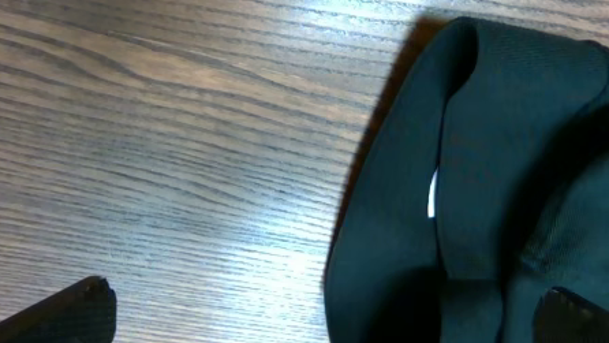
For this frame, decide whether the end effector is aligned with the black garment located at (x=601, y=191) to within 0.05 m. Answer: No
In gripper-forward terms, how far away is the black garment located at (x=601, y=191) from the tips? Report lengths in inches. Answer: 3.4
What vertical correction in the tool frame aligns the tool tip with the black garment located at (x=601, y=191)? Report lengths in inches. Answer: down: 1.0
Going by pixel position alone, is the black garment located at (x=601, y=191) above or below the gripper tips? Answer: Above
